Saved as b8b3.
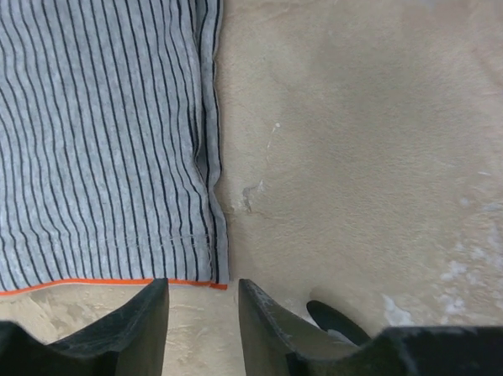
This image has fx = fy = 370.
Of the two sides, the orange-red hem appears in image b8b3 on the left.
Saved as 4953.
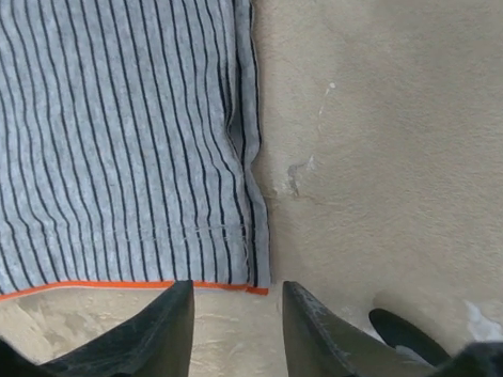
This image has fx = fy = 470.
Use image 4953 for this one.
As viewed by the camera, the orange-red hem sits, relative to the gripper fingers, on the left.
